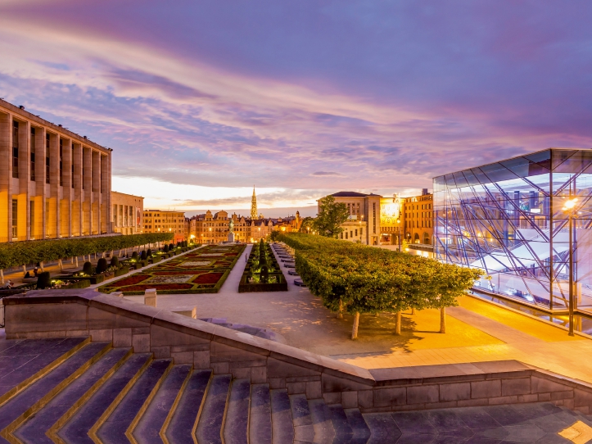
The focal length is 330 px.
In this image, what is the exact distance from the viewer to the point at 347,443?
735 centimetres

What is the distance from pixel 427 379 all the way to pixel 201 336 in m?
6.40

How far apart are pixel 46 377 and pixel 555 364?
16043 mm

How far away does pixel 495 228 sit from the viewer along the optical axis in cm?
2944

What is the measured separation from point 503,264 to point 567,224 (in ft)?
20.7

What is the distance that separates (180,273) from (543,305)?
3309 cm

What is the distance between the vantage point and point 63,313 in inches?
342

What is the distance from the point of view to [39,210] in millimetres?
54420

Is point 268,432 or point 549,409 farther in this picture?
point 549,409

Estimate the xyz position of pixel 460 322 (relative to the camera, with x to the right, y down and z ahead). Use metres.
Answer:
(8.88, 5.42, 17.62)

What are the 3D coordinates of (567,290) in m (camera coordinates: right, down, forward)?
(19.54, 4.93, 23.47)

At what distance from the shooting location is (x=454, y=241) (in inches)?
1440

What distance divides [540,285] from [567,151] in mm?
9615

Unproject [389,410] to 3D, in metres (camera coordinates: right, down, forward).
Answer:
(2.59, 5.24, 9.05)

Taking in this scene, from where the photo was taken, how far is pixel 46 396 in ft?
19.3

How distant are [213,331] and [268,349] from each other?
1.60 meters

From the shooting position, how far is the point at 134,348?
28.6ft

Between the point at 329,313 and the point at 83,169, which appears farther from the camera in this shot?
the point at 83,169

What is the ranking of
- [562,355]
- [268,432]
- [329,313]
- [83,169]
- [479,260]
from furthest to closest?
[83,169]
[479,260]
[329,313]
[562,355]
[268,432]

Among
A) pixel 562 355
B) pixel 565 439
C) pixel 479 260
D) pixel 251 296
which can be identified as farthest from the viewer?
pixel 479 260

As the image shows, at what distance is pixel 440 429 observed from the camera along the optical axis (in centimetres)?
831

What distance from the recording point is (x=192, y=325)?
351 inches

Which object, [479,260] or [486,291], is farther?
[479,260]
